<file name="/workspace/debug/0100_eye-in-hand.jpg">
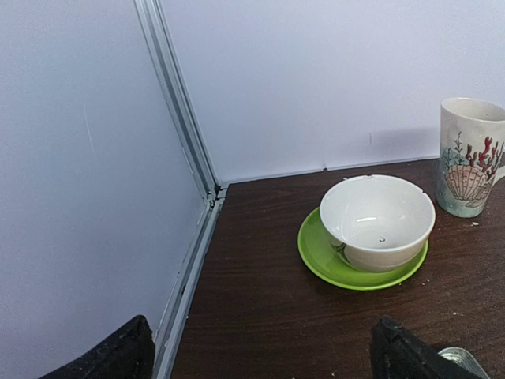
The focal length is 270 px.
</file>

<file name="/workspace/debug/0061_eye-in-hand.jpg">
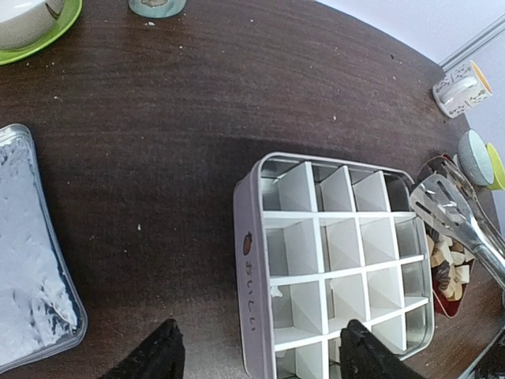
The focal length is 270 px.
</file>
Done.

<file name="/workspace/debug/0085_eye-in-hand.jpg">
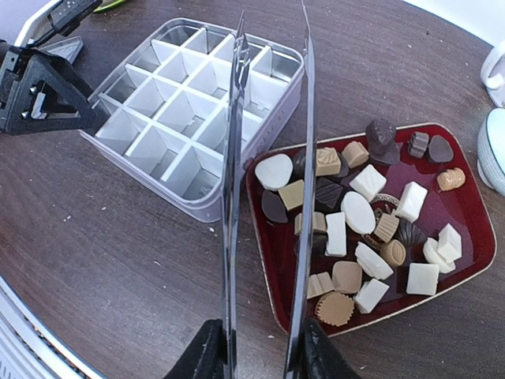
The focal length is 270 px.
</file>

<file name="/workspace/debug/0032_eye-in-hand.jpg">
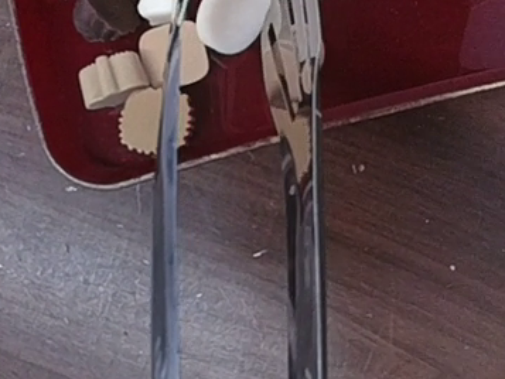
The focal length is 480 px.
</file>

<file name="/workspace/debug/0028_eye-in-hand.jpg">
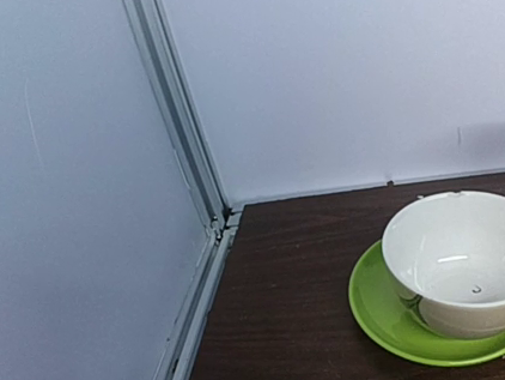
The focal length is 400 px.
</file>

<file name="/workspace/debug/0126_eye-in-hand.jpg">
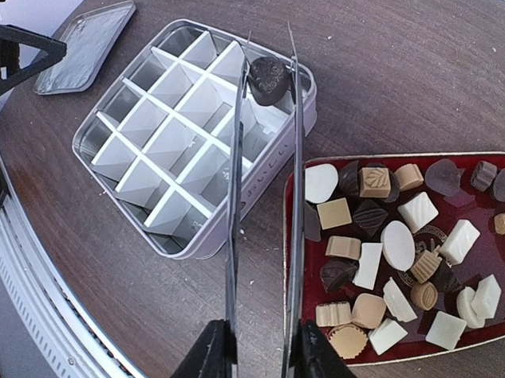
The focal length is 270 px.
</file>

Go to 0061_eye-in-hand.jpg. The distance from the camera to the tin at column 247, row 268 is 18.8 centimetres.
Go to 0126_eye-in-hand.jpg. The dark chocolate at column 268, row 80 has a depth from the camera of 15.3 centimetres.
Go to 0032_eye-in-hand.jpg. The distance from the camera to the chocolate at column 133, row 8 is 18.9 centimetres.
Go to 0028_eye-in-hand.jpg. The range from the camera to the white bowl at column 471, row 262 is 27.1 centimetres.
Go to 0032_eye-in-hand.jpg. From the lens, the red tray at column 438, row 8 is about 19.6 centimetres away.
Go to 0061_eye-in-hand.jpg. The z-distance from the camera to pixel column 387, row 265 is 20.8 centimetres.
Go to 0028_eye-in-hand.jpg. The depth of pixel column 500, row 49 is 36.9 centimetres.
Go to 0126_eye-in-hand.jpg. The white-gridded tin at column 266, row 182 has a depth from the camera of 22.9 centimetres.
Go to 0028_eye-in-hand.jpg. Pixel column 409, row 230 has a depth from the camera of 27.4 centimetres.
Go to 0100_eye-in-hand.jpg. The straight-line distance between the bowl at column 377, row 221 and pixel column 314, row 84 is 24.7 centimetres.
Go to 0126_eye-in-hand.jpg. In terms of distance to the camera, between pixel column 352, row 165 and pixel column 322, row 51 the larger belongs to pixel column 322, row 51.
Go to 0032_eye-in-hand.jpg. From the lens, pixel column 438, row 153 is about 20.2 centimetres away.
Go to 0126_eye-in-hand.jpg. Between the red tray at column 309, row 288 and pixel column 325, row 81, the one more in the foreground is the red tray at column 309, row 288.
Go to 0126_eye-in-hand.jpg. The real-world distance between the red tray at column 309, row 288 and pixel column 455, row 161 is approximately 16.8 centimetres.
